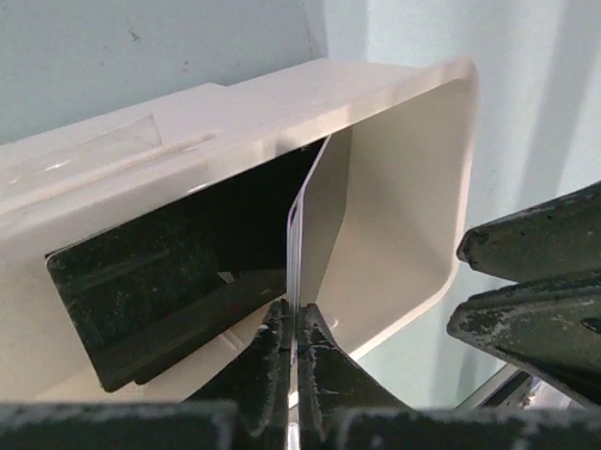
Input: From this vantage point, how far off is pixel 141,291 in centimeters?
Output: 15.0
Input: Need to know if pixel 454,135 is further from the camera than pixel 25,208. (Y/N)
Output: Y
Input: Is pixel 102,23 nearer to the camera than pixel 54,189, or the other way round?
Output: pixel 54,189
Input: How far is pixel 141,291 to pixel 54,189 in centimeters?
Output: 4.9
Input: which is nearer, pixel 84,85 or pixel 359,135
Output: pixel 84,85
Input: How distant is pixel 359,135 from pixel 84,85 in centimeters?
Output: 11.0
